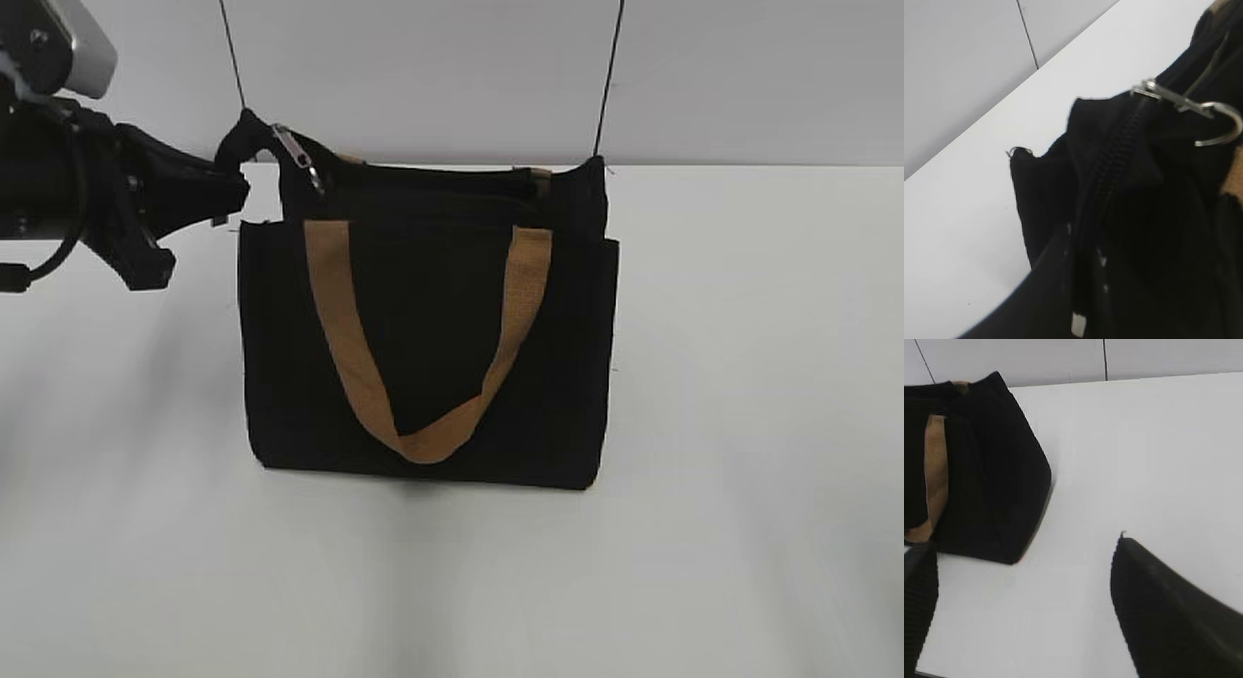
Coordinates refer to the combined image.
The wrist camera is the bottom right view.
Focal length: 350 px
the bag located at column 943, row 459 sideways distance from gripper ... left by 80 millimetres
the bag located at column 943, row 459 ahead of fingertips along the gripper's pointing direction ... 243 millimetres
